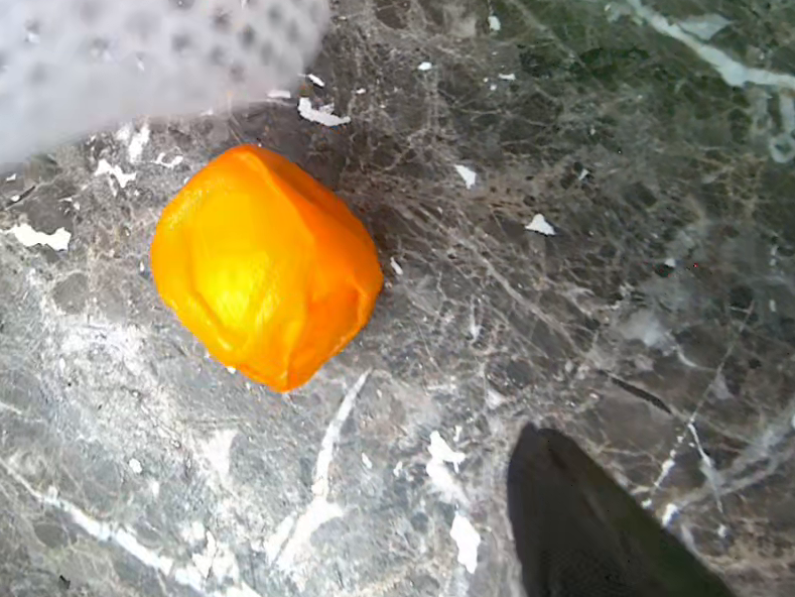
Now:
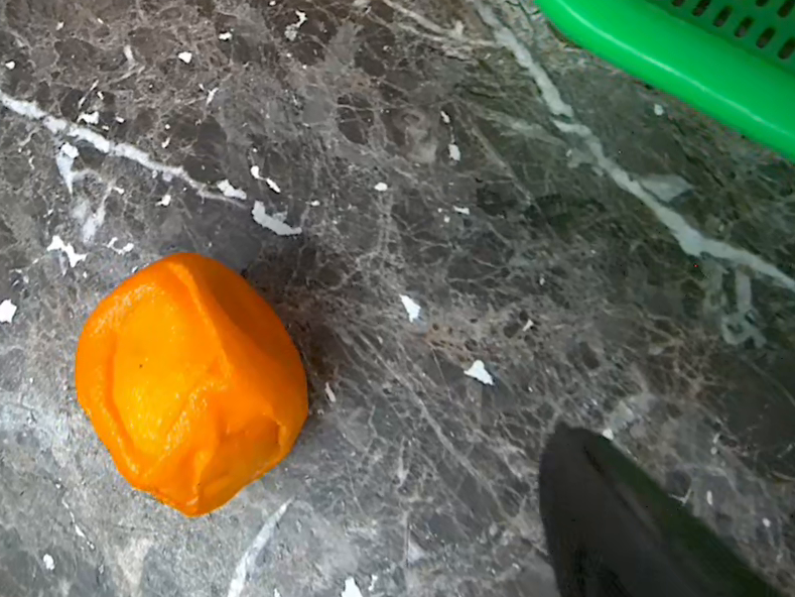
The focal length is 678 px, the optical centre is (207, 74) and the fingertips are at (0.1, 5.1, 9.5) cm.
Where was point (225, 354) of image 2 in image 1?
[305, 225]
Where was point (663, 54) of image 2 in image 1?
out of view
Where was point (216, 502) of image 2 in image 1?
[302, 376]
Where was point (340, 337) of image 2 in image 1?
[400, 213]
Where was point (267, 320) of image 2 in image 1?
[332, 200]
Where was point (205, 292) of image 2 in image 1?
[274, 175]
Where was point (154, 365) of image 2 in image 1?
[235, 247]
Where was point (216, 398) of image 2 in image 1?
[300, 269]
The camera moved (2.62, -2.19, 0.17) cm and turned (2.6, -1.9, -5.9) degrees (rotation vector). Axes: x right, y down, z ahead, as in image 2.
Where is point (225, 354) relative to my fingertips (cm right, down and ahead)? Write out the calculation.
Same point in image 1: (305, 225)
Lens distortion: small
Without the rotation = (305, 225) rotated by (-2.6, 1.9, 5.9) degrees = (311, 269)
Shift in x = 311 - 225 = 86 px
Pixels from centre = 311 - 207 = 104 px
Depth = (focal length * move right - pixels from centre * move ahead) / shift = (678 * 2.62 - 104 * 0.17) / 86 = (1776.36 - 17.68) / 86 = 1758.68 / 86 = 20.4 cm
Right of the camera ~ 0.6 cm
Down from the camera ~ 7.9 cm
From the fingertips = (right, down, depth) - fingertips = (0.6, 7.9, 20.4) - (0.1, 5.1, 9.5) = (0.5, 2.8, 10.9) cm
Between the fingers? no
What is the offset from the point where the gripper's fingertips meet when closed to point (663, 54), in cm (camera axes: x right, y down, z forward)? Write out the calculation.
Same point in image 1: out of view, so can't triangulate
Depth by eye ~ 14.5 cm
Right of the camera = (x - centre x) * depth / focal length = (663 - 207) * 14.5 / 678 = 9.8 cm
Down from the camera = (y - centre y) * depth / focal length = (54 - 74) * 14.5 / 678 = -0.4 cm
From the fingertips = (right, down, depth) - fingertips = (9.8, -0.4, 14.5) - (0.1, 5.1, 9.5) = (9.7, -5.5, 5.0) cm
Between the fingers? no
